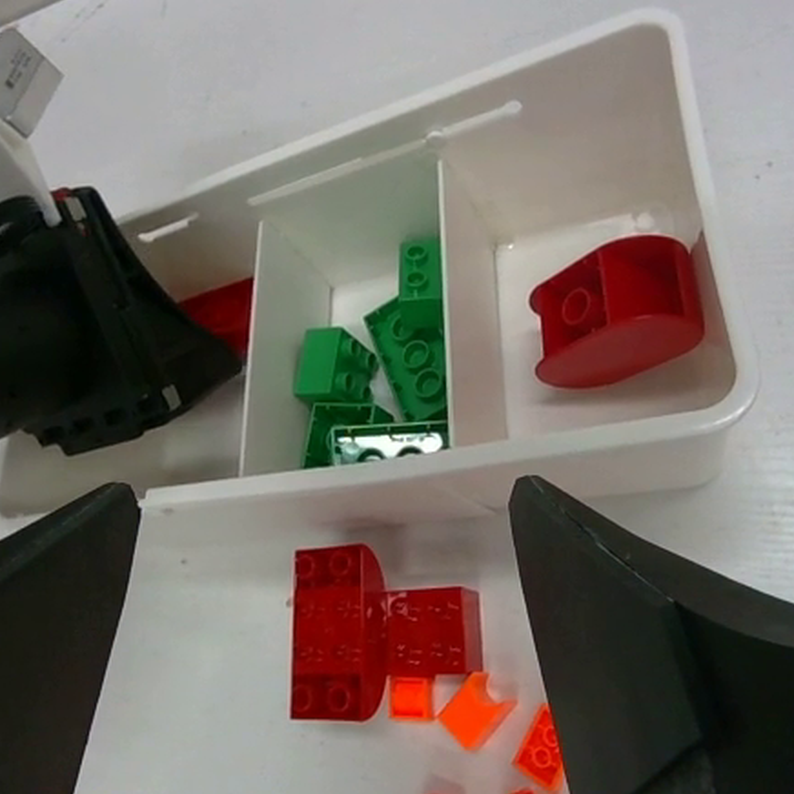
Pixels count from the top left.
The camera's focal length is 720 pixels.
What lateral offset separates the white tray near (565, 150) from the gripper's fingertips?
0.086 m to the right
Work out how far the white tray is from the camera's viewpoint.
around 0.263 m
